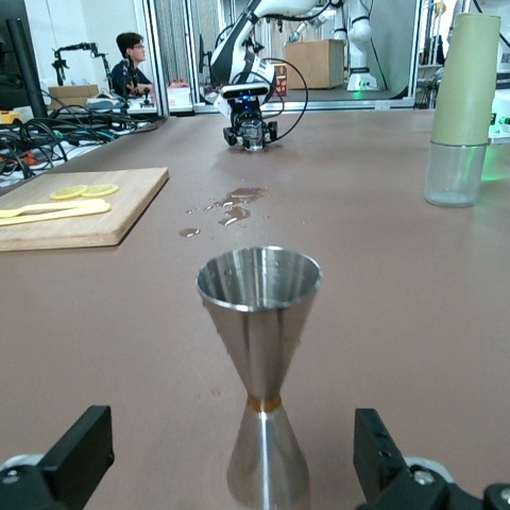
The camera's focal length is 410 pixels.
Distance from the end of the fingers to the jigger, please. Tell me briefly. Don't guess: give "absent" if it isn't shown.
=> Measured at the fingertips, my distance to the jigger is 1.6 cm.
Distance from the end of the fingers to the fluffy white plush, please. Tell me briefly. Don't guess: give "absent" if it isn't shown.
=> absent
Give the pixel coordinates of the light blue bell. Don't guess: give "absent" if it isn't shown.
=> absent
